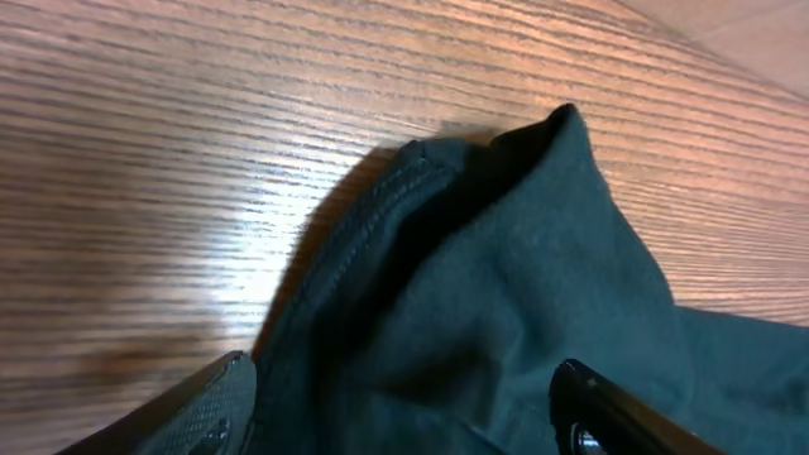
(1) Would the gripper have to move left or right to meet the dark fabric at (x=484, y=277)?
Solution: right
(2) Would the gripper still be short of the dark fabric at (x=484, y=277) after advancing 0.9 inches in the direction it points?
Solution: yes
